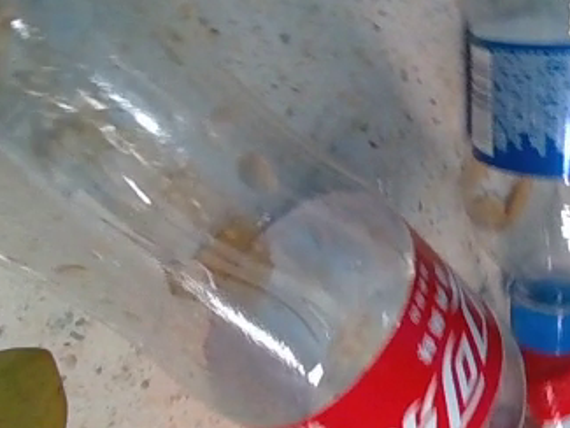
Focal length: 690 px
Can you tell how far the blue-labelled bottle seen at column 562, row 97 is from the camera? (Use 'unknown' if it's out of view.) From where the picture was taken, the blue-labelled bottle seen at column 562, row 97 is about 186 millimetres away.
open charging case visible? no
Where along the depth axis is pixel column 318, row 311, counting from the camera? The z-distance from the camera to pixel column 318, row 311 is 145 millimetres.
Give the depth of pixel column 325, row 230 relative to the camera. Pixel column 325, row 230 lies at roughly 150 millimetres from the camera.
